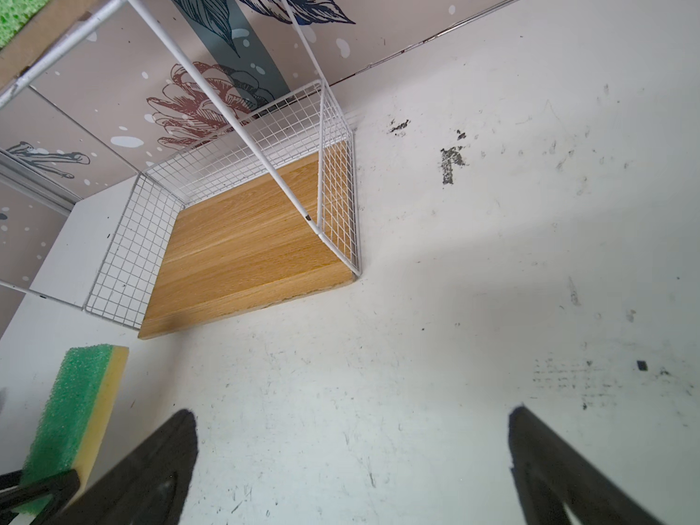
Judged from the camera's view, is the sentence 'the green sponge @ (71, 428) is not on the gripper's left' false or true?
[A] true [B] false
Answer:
B
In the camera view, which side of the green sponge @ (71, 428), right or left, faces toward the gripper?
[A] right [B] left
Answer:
A
